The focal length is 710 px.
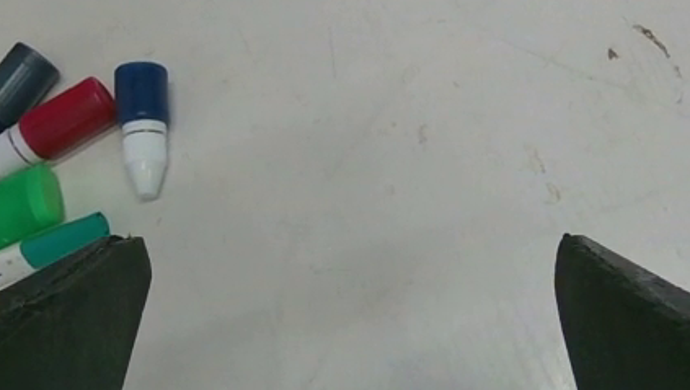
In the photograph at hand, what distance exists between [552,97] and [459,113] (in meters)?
0.035

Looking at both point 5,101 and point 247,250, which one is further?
point 5,101

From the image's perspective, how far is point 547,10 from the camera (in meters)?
0.275

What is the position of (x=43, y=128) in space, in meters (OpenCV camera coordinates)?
(-0.117, -0.026, 0.274)

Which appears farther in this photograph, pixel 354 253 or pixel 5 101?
pixel 5 101

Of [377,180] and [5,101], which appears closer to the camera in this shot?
[377,180]

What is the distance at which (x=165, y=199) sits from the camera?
275 millimetres

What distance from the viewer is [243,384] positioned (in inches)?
9.66

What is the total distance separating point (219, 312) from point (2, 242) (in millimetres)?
87

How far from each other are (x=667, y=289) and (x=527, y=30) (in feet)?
0.604

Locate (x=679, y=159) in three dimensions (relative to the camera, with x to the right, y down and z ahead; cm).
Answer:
(11.8, -1.3, 24.7)

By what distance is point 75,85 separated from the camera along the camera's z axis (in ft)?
0.986

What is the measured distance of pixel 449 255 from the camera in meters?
0.249

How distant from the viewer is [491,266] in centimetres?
24.5

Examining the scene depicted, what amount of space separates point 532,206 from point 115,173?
16.1 cm

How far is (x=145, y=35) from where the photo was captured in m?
0.303

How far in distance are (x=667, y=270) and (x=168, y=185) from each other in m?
0.183

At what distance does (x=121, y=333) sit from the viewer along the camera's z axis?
137 mm

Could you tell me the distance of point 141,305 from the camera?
14.9 centimetres

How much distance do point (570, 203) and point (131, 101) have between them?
0.168 metres

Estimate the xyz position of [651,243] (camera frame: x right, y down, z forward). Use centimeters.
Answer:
(10.4, 1.6, 23.8)
